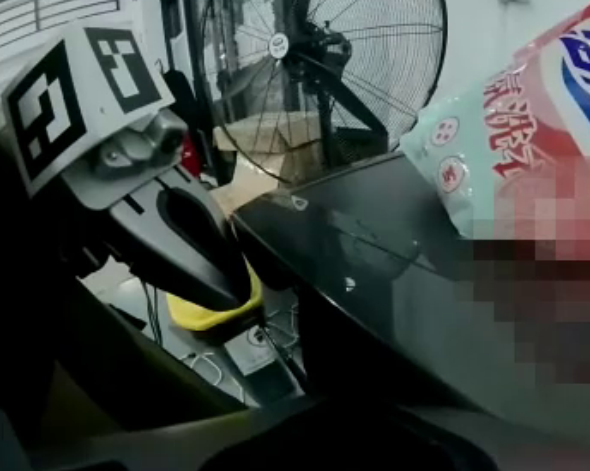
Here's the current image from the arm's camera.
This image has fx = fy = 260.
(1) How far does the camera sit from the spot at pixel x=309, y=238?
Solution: 15.1 centimeters
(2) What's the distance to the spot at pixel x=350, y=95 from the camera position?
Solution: 60.8 centimeters
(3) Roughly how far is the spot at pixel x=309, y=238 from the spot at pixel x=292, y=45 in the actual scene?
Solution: 64.2 centimeters
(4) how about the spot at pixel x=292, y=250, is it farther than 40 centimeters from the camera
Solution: no
